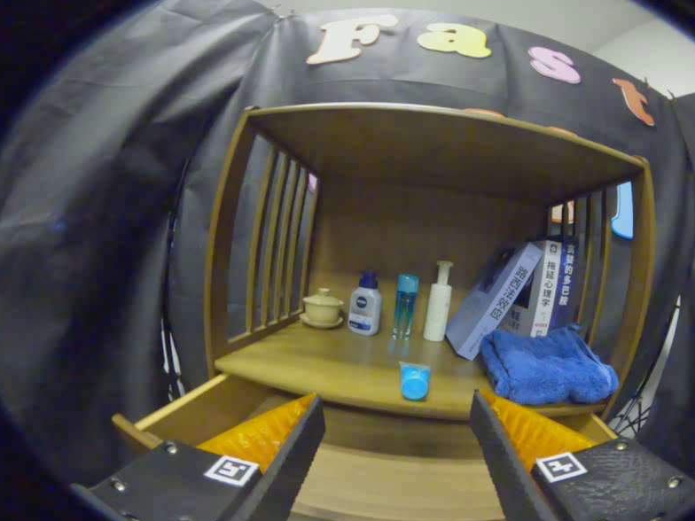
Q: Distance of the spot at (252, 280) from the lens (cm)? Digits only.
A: 43.0
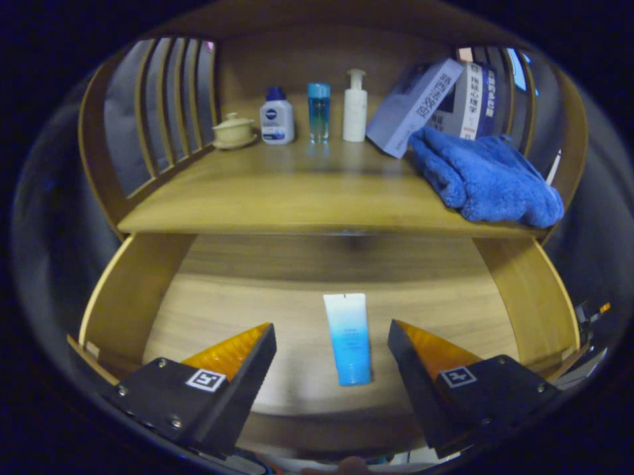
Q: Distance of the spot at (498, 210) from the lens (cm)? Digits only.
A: 15.2
